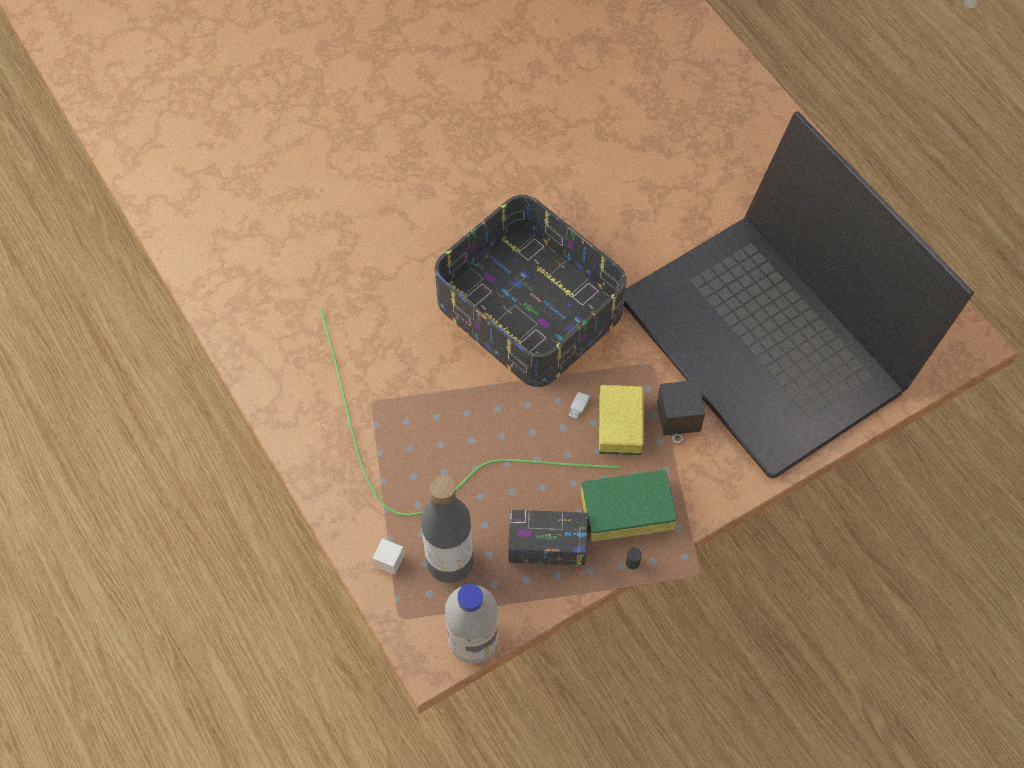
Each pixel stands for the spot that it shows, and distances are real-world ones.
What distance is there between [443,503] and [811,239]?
684 millimetres

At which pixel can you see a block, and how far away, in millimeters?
[388,556], 1933 millimeters

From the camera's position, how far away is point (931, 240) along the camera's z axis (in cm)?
301.0

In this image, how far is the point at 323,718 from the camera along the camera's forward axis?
8.396ft

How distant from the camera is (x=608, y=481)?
6.486 ft

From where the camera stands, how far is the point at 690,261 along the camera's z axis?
2163 mm

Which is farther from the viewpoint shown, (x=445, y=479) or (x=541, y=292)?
(x=541, y=292)

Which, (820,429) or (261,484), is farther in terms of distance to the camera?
(261,484)

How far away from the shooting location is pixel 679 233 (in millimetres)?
2200

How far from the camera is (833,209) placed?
2041 millimetres

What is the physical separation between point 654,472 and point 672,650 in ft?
2.372

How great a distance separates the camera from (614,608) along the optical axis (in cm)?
265.0

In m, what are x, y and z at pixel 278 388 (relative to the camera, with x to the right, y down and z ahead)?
(-0.318, 0.006, 2.082)

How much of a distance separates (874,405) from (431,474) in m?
0.602

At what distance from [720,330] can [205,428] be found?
3.672 feet

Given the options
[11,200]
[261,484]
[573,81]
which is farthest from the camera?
[11,200]

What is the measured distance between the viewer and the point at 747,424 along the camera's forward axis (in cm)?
204.1

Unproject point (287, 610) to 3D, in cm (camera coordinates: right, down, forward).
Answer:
(-39.0, 39.3, 264.9)
